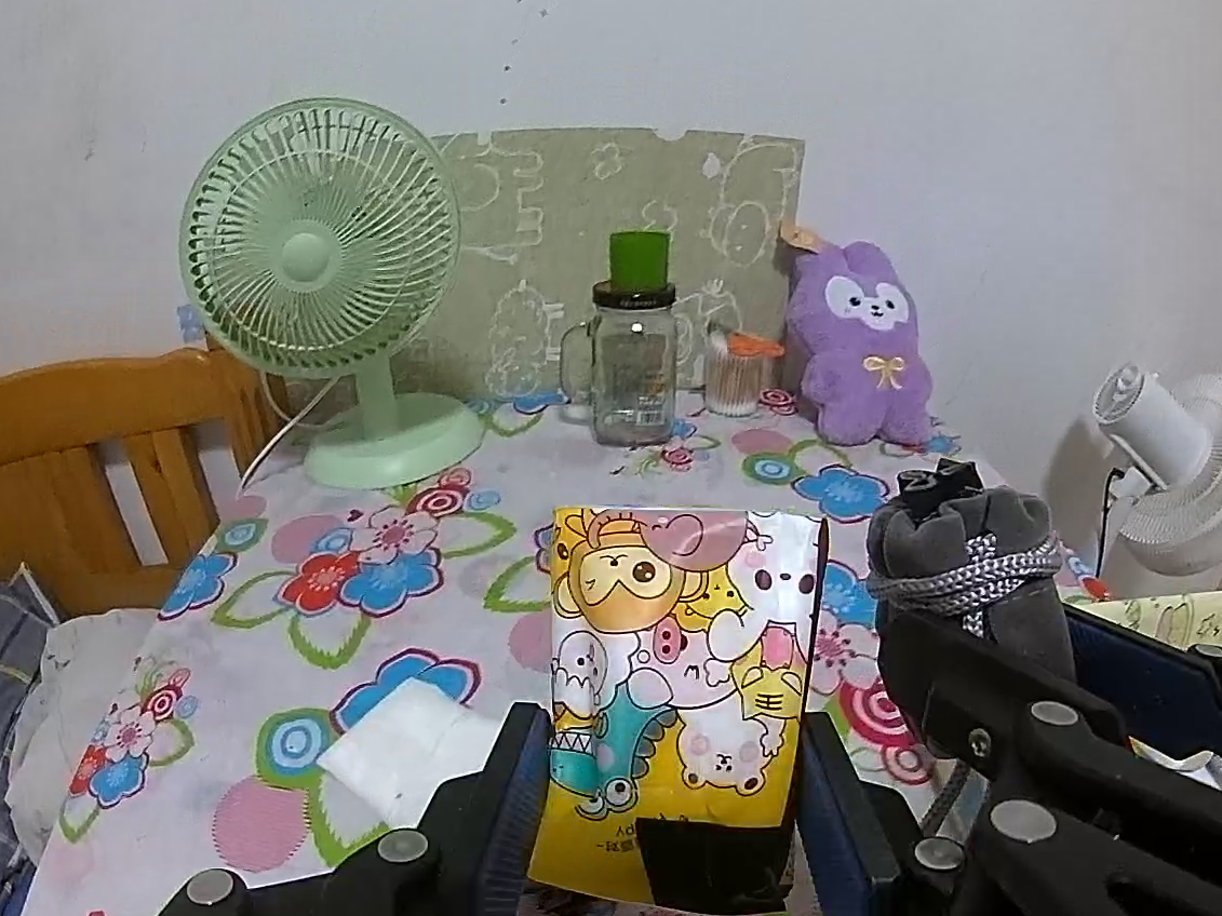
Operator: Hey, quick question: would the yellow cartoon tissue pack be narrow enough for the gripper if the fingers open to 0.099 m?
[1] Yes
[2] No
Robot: [1] Yes
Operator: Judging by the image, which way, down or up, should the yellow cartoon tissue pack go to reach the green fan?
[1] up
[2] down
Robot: [1] up
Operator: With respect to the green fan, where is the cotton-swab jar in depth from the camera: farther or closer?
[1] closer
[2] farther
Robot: [2] farther
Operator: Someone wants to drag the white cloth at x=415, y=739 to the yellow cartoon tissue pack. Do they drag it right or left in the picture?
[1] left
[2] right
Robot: [2] right
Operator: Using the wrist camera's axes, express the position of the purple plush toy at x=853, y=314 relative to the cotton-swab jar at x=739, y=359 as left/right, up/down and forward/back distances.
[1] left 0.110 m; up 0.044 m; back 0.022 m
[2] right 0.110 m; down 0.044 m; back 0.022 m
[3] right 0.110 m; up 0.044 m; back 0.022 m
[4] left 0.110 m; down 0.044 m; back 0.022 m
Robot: [3] right 0.110 m; up 0.044 m; back 0.022 m
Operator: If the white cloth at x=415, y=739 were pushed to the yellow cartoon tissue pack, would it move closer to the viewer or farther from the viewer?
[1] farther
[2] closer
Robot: [2] closer
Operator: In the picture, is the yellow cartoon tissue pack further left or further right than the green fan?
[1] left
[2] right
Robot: [2] right
